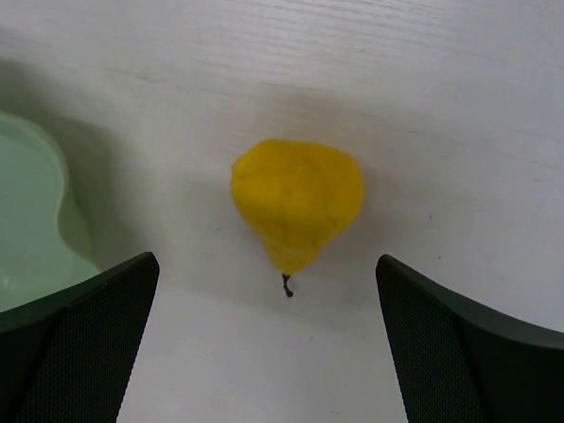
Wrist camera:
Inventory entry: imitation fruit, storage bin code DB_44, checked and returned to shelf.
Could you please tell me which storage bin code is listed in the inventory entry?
The storage bin code listed is DB_44.
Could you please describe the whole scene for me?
A yellow pear-shaped object with a short dark stem lies on a pale, faintly grained surface. Part of a light green, curved-edged item, possibly a bowl, is visible at the left. Two dark gripper fingers reach in from the bottom corners.
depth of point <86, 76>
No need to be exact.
219 millimeters
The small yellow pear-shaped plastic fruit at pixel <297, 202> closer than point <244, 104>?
yes
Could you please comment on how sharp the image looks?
Somewhat soft and slightly blurry.
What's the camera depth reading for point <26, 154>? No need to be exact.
240 millimeters
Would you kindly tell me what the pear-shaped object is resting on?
It is resting on a pale surface with a faint grain.
